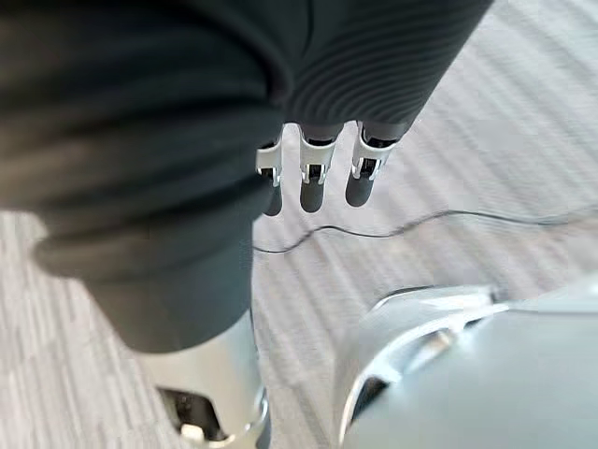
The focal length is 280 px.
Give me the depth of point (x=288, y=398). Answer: About 0.599 m from the camera.
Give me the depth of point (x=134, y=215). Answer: About 0.055 m from the camera.
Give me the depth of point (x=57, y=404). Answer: About 0.914 m from the camera.
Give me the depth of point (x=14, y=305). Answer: About 1.100 m from the camera.
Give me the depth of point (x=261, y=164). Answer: About 0.138 m from the camera.
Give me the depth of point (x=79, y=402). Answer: About 0.871 m from the camera.
